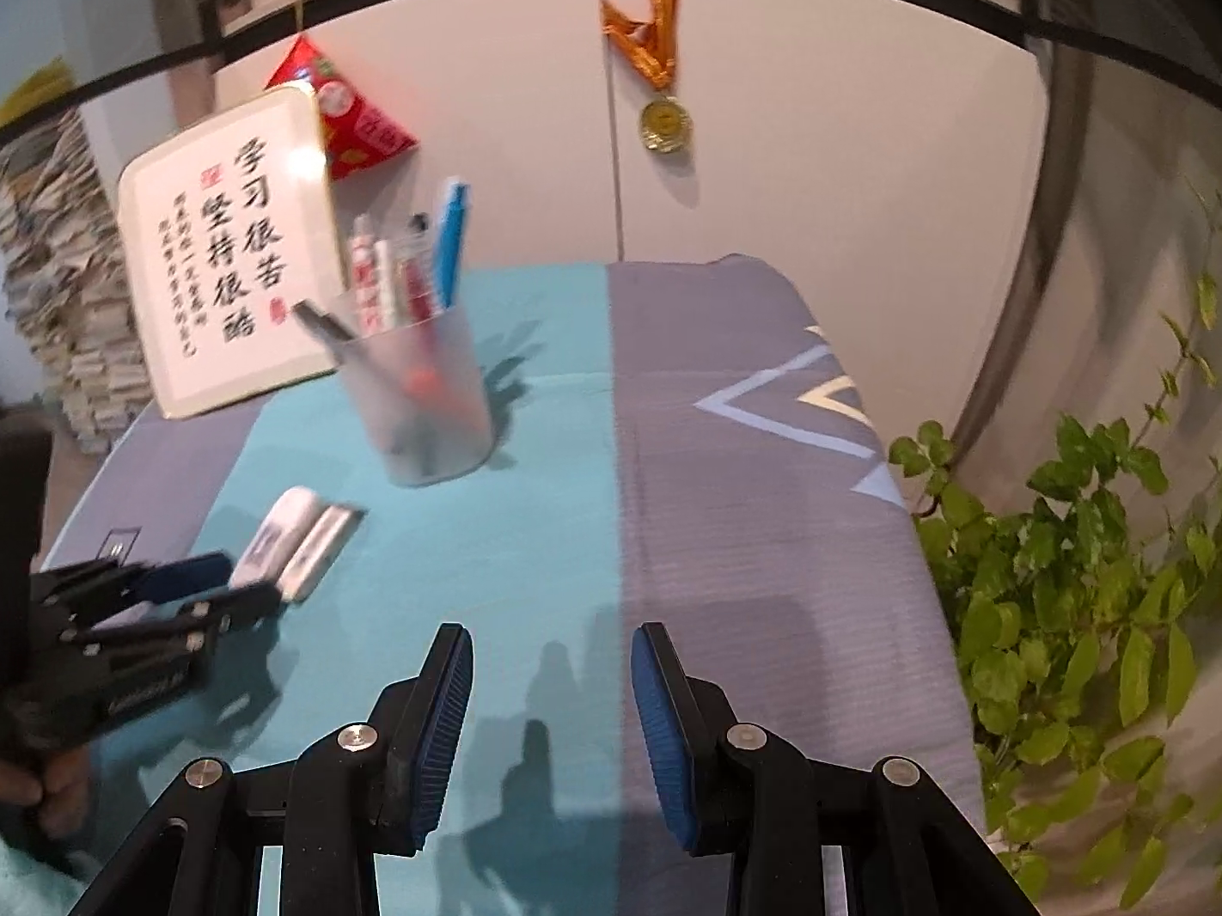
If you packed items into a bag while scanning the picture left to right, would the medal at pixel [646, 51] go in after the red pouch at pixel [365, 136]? Yes.
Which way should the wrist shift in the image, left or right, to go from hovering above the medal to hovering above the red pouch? Left.
